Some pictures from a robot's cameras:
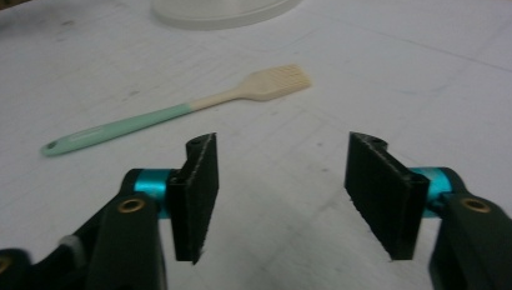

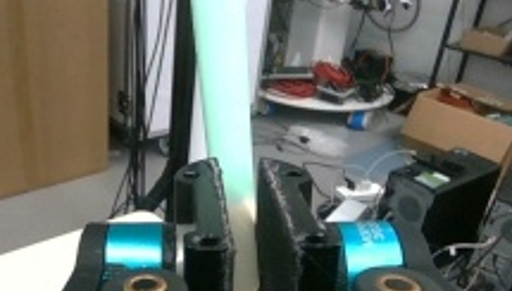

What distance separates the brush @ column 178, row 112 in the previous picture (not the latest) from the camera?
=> 20.3 cm
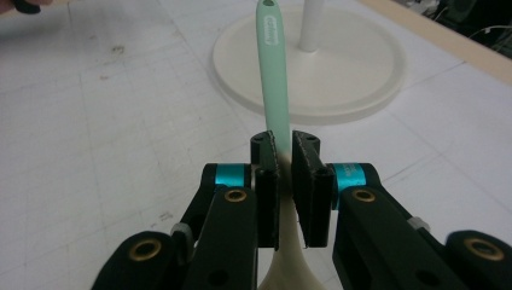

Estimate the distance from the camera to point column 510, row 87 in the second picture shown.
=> 299.8 cm
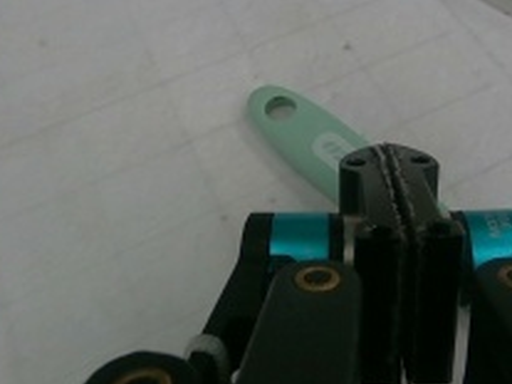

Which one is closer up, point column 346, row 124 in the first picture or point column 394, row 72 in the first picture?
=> Point column 346, row 124 in the first picture
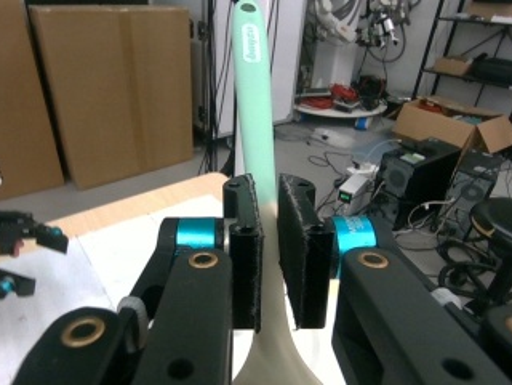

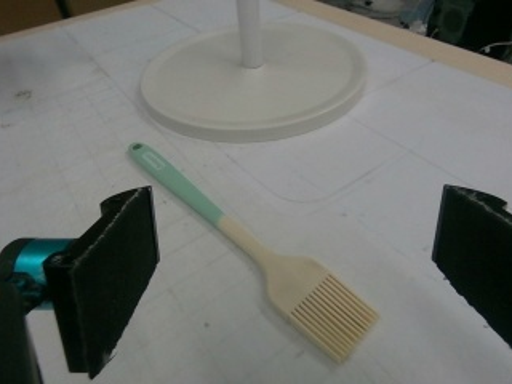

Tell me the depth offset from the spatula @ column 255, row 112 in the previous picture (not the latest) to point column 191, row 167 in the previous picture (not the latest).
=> 208.2 cm
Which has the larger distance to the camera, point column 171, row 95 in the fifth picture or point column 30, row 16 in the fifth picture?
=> Point column 171, row 95 in the fifth picture
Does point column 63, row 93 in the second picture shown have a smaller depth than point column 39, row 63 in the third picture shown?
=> Nope
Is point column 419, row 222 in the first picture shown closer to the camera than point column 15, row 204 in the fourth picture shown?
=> Yep
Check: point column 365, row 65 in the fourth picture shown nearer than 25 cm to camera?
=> Yep
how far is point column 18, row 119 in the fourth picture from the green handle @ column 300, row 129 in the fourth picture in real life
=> 7.0 cm
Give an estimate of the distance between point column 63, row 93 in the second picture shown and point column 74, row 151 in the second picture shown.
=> 26.1 cm
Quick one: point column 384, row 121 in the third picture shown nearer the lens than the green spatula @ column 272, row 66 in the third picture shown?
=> Nope
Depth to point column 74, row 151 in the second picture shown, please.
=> 210.0 cm
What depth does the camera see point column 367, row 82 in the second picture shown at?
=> 315.6 cm
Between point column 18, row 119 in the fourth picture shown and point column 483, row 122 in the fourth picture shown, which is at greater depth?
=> Point column 18, row 119 in the fourth picture shown
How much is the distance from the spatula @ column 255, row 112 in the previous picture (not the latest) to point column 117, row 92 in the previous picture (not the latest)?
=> 190.1 cm
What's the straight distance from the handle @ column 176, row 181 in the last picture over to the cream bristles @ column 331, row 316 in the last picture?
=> 12.9 cm
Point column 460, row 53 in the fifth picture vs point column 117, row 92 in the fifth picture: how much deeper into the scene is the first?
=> 97.0 cm
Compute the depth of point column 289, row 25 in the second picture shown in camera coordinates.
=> 320.5 cm
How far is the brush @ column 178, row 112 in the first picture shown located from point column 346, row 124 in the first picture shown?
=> 12.1 cm
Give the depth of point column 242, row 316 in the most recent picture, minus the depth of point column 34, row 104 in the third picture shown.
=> -9.6 cm
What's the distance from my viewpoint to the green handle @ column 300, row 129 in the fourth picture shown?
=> 12.6 cm
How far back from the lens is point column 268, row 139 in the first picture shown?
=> 17.8 cm
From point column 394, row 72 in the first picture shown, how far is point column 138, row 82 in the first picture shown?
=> 21.7 cm
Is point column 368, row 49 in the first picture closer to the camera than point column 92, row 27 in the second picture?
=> Yep
